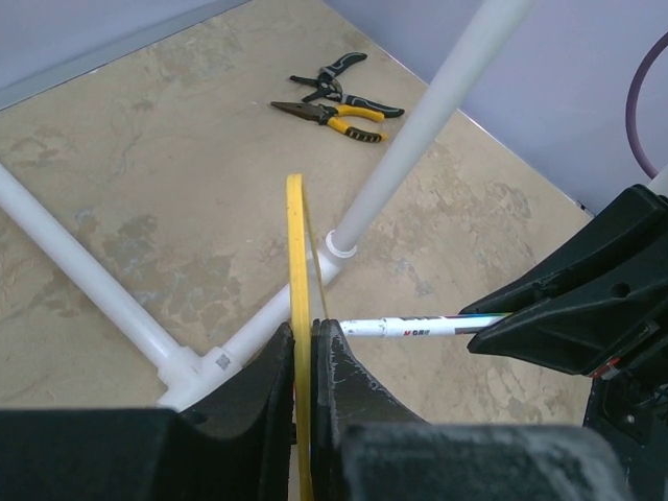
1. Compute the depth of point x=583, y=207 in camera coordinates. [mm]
784 millimetres.
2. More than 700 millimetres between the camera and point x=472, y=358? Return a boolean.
False
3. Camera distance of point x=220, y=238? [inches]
18.3 inches.
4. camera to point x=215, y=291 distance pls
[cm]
43.4 centimetres.
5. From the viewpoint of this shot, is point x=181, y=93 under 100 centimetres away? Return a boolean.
True
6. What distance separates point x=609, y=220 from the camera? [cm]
25.0 centimetres.
